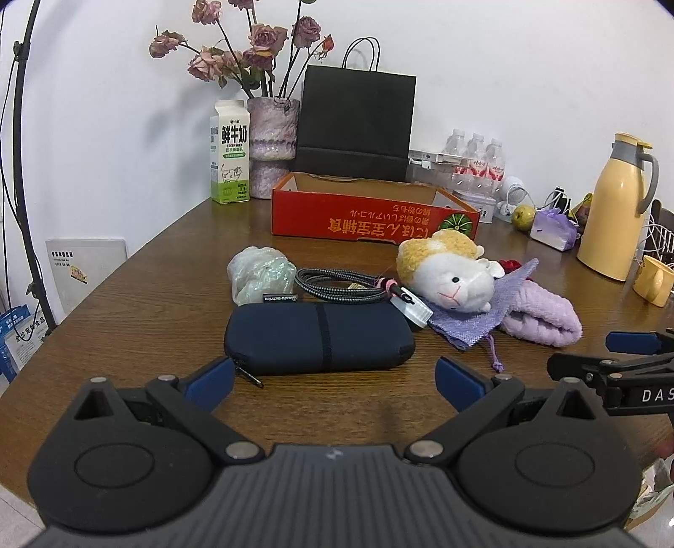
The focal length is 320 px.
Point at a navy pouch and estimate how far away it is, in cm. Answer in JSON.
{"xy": [268, 337], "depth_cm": 21.2}
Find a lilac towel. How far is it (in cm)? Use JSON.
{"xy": [541, 316], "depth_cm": 25.8}
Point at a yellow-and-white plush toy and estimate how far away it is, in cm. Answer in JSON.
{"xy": [443, 269], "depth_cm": 28.2}
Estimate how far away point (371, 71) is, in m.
0.59
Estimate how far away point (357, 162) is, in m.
0.68
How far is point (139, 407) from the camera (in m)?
0.08
